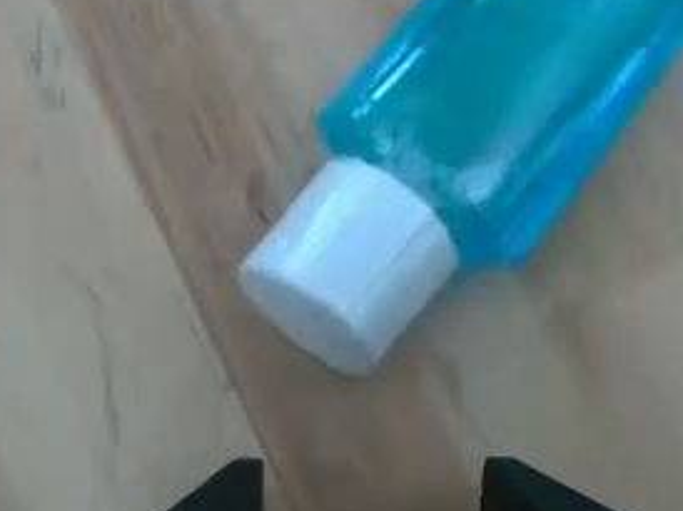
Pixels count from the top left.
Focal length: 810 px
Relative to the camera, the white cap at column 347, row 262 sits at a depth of 10 centimeters.
